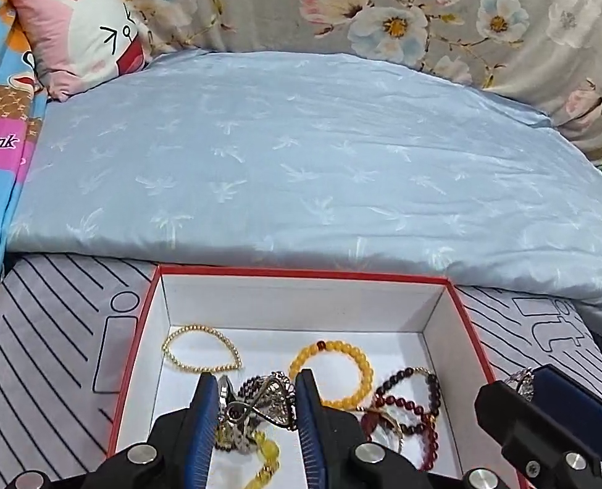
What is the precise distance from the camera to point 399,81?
921 mm

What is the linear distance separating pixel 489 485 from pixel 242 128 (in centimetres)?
55.7

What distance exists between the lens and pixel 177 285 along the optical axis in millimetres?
271

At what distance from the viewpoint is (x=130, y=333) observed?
11.10 inches

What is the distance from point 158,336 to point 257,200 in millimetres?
191

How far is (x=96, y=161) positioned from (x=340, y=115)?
1.394ft

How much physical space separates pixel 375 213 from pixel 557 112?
3.317 feet

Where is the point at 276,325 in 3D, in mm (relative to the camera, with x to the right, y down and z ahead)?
(-19, 66, 305)

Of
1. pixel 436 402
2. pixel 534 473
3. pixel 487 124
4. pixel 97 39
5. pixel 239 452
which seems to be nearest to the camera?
pixel 534 473

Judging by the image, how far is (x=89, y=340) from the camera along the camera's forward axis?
0.881ft

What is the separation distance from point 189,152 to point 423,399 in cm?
39.4

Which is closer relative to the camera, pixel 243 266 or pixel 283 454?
pixel 283 454

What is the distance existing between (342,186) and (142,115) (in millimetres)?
361

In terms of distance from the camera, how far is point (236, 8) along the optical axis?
869 mm

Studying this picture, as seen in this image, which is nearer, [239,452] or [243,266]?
[239,452]

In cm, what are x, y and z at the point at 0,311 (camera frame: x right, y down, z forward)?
(-28.1, 5.7, 27.3)

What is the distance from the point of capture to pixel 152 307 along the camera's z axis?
0.242m

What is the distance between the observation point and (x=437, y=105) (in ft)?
2.772

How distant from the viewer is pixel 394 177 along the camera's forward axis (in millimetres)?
490

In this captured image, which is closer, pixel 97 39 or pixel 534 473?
pixel 534 473

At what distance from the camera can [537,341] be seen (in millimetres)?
333

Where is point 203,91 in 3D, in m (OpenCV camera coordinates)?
(-0.185, -0.310, 0.698)

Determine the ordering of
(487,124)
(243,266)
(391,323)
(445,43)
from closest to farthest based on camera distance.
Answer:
(391,323)
(243,266)
(487,124)
(445,43)
